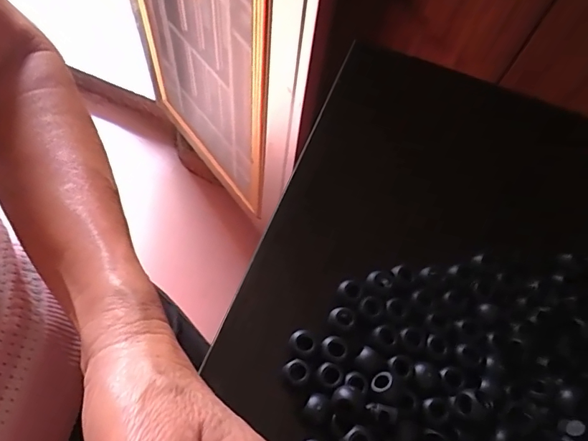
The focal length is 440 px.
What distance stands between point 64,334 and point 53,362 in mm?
21

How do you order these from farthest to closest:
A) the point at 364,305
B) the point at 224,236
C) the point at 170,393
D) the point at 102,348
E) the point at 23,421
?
1. the point at 224,236
2. the point at 23,421
3. the point at 364,305
4. the point at 102,348
5. the point at 170,393

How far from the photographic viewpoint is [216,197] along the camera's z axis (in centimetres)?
114.3

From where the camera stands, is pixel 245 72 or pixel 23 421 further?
pixel 245 72

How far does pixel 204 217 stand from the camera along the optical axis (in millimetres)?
1191

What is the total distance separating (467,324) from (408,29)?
412 mm

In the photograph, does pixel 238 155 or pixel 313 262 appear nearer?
pixel 313 262

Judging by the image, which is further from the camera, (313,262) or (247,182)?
(247,182)

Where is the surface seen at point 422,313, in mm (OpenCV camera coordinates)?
(68, 50, 236)

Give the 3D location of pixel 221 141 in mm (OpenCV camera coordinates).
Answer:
(-143, -156, 876)

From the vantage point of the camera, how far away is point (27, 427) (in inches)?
10.61

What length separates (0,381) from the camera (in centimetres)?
26.0

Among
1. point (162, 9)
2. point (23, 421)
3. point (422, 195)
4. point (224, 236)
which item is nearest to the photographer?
point (23, 421)

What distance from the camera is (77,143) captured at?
25.1 centimetres

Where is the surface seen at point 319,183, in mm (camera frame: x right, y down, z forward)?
(33, -49, 586)

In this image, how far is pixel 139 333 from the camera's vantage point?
0.597 ft

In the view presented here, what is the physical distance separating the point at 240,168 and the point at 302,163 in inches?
12.02

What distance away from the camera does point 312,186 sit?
0.60 m

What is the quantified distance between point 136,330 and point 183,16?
0.67 m

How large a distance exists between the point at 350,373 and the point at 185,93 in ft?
2.66

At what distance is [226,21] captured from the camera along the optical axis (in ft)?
2.00

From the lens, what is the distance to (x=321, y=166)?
56.1cm

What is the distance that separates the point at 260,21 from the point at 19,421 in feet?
1.51
